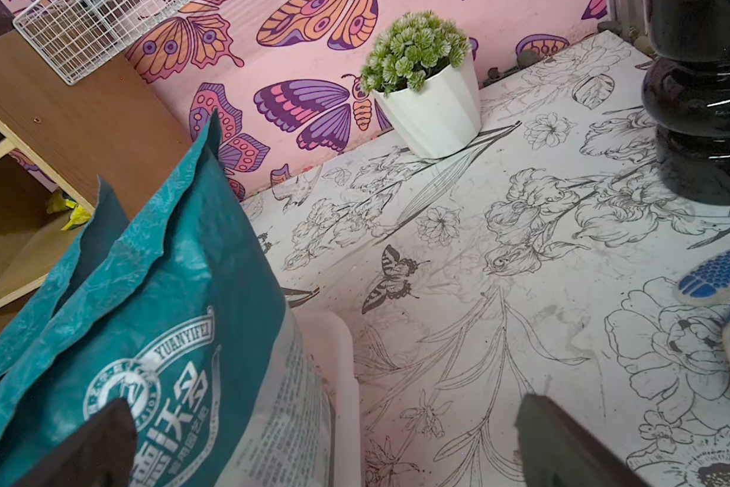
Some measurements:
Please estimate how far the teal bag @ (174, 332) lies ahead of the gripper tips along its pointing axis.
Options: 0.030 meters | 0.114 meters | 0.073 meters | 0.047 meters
0.047 meters
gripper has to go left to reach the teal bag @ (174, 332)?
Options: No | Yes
Yes
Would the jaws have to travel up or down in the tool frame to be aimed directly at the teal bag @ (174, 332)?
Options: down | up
down
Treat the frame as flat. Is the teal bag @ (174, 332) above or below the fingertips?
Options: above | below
above
